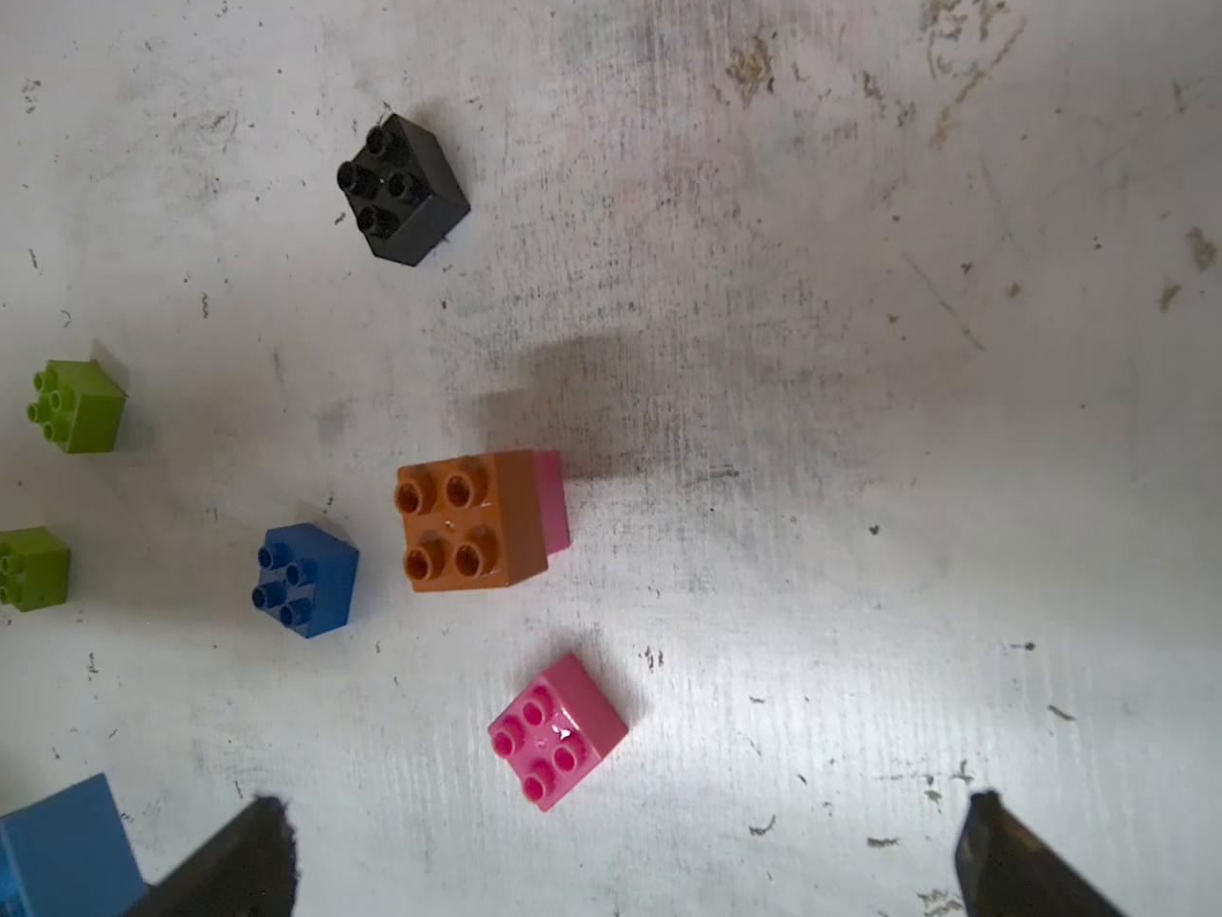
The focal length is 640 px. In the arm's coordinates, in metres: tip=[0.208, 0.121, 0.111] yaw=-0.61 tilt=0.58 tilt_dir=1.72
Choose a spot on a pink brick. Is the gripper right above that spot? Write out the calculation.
Pink brick: at (562, 726)
Going straight down, the gripper lands at: (775, 640)
Error right in the image ~ -0.062 m
Error up in the image ~ -0.030 m
Image right, in the arm's axes = (cos(yaw), sin(yaw)) = (cos(-0.61), sin(-0.61)) = (0.820, -0.573)
Image up, in the arm's axes = (-sin(yaw), cos(yaw)) = (0.573, 0.820)
Move = error right * image right + error up * image up = -0.062 * (0.820, -0.573) + (-0.030) * (0.573, 0.820) = (-0.068, 0.011) m
Target = tip + move = (0.208, 0.121) + (-0.068, 0.011) = (0.140, 0.132) m
Length of the move = sqrt((-0.068)**2 + 0.011**2) = 0.069 m
Lined up (within 0.02 m)? 0.069 >= 0.02, so no
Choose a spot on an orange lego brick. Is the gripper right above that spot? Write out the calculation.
Orange lego brick: at (466, 503)
Going straight down, the gripper lands at: (775, 640)
Error right in the image ~ -0.066 m
Error up in the image ~ 0.040 m
Image right, in the arm's axes = (cos(yaw), sin(yaw)) = (cos(-0.61), sin(-0.61)) = (0.820, -0.573)
Image up, in the arm's axes = (-sin(yaw), cos(yaw)) = (0.573, 0.820)
Move = error right * image right + error up * image up = -0.066 * (0.820, -0.573) + 0.040 * (0.573, 0.820) = (-0.031, 0.071) m
Target = tip + move = (0.208, 0.121) + (-0.031, 0.071) = (0.177, 0.192) m
Length of the move = sqrt((-0.031)**2 + 0.071**2) = 0.077 m
Lined up (within 0.02 m)? 0.077 >= 0.02, so no
